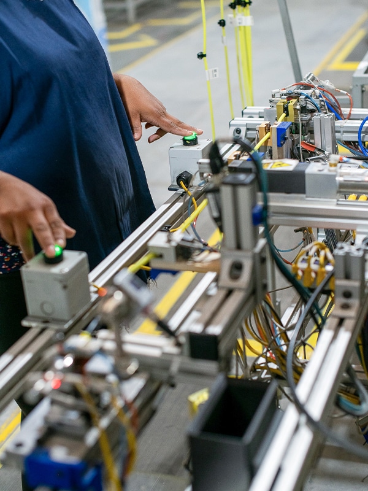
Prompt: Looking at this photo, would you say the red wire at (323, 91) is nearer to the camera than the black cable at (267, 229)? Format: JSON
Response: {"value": false}

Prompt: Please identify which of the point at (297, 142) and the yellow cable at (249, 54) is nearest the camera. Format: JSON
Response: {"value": "point at (297, 142)"}

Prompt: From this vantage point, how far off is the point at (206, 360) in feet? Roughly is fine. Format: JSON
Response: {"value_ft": 4}

